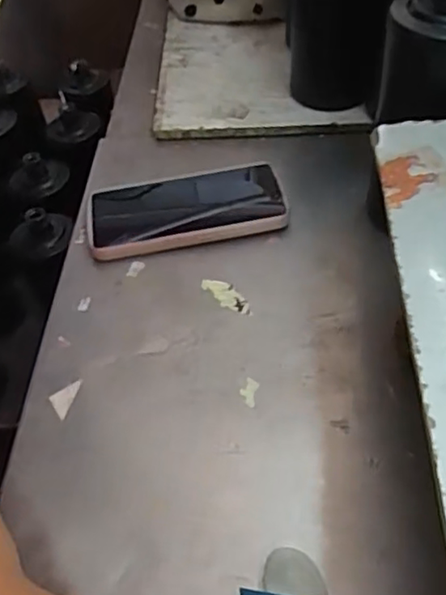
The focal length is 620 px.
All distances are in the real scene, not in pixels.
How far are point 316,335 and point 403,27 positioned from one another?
208 millimetres

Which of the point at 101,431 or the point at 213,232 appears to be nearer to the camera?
the point at 101,431

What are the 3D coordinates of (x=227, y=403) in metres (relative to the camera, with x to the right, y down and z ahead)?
(0.004, 0.070, 0.411)

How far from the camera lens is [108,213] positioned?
0.538m

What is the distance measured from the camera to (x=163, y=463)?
0.391m

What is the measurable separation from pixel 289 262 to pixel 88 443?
0.661 ft

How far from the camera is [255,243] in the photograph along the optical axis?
50.7 cm

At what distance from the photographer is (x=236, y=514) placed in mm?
363

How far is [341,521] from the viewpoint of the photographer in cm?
35.2

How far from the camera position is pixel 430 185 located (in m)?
0.345

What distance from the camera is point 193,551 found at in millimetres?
350

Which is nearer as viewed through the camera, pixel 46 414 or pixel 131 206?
pixel 46 414

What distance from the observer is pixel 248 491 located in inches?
14.66

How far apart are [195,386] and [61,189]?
1.592ft

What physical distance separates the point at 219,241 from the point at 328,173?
0.127 metres

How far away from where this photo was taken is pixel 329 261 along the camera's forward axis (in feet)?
1.591

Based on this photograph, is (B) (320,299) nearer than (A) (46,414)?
No

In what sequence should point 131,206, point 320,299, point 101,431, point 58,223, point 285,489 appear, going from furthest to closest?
1. point 58,223
2. point 131,206
3. point 320,299
4. point 101,431
5. point 285,489

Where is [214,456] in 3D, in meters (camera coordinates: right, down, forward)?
(-0.005, 0.099, 0.389)

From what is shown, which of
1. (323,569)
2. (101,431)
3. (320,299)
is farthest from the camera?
(320,299)

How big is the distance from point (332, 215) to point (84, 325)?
219 mm

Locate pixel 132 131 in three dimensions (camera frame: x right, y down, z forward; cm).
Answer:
(-8.7, -16.1, 61.3)

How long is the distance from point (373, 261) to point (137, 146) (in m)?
0.261
